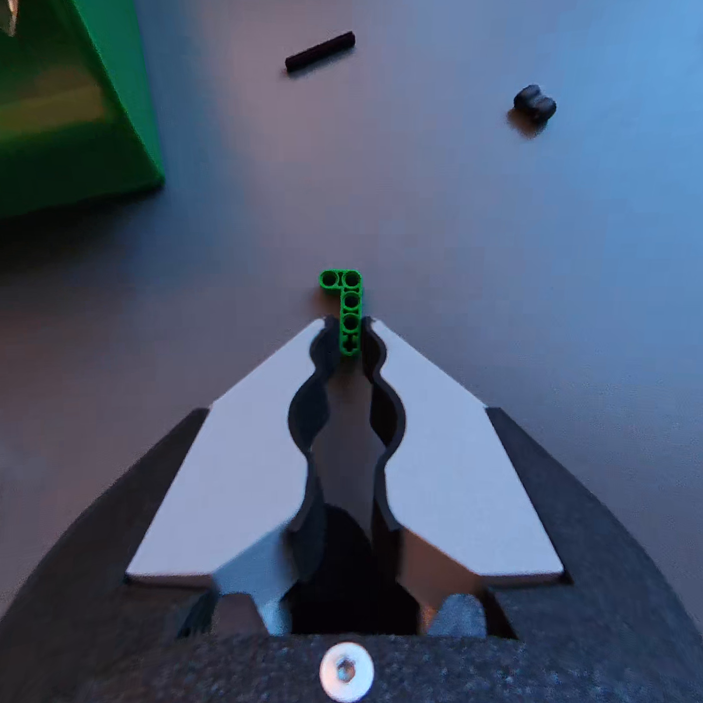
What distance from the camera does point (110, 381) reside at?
15.3 centimetres

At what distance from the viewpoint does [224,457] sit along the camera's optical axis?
0.273 feet

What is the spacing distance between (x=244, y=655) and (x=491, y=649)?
0.097ft

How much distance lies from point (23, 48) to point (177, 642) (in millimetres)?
243

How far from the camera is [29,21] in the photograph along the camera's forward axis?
19.3 cm

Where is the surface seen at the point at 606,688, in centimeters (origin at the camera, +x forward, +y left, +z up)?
(4.7, -2.9, -3.8)

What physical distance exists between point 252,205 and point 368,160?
49 millimetres

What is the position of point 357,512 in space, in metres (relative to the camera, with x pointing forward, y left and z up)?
(0.139, -0.002, -0.053)

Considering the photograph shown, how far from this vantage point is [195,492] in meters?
0.076

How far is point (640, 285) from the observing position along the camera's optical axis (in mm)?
158

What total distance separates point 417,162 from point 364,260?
4.7 centimetres

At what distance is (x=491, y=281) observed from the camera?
160 mm

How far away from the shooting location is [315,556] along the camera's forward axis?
78mm

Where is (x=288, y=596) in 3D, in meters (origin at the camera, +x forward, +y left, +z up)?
(0.132, 0.020, -0.076)

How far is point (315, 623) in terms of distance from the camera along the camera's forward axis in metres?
0.130

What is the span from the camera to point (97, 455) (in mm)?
146

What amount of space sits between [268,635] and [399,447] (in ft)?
0.139
